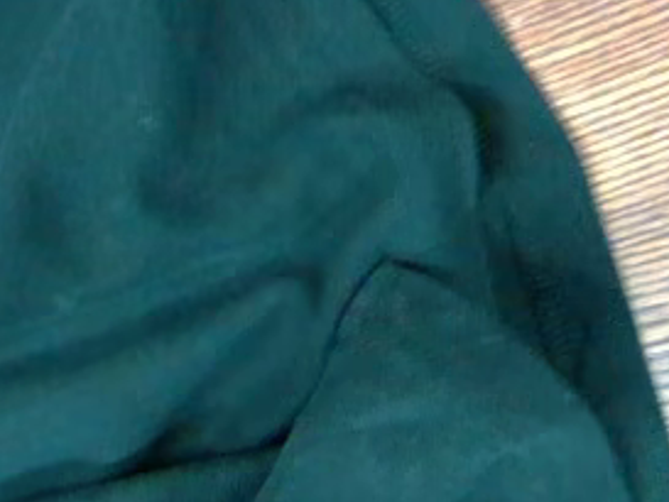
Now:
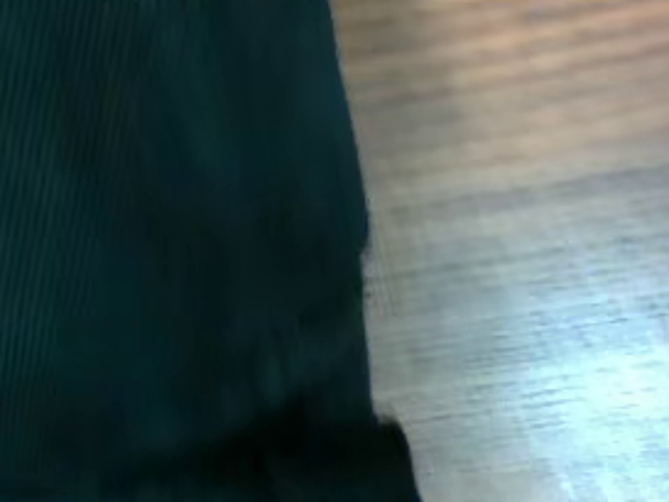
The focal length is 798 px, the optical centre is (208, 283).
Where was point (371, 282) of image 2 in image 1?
out of view
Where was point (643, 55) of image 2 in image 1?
out of view
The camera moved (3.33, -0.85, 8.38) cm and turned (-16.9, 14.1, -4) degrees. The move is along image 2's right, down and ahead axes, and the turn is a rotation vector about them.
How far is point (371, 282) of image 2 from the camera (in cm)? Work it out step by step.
Same point in image 1: out of view, so can't triangulate
Depth ≈ 12.6 cm
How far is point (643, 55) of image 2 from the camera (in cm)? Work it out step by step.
Same point in image 1: out of view, so can't triangulate
Depth ≈ 11.4 cm
